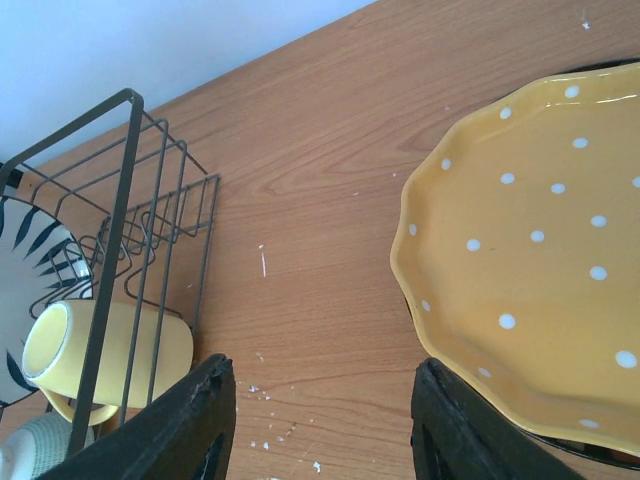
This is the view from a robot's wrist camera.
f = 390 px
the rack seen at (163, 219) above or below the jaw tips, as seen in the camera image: above
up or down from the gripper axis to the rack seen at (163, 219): down
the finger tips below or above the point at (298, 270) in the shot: below
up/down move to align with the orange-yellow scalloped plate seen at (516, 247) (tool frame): 27 millimetres down
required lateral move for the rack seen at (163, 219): left
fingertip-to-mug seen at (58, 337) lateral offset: 192 millimetres to the left
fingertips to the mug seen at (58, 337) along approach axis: 141 millimetres
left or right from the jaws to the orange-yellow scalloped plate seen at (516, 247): right
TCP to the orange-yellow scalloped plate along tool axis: 113 millimetres
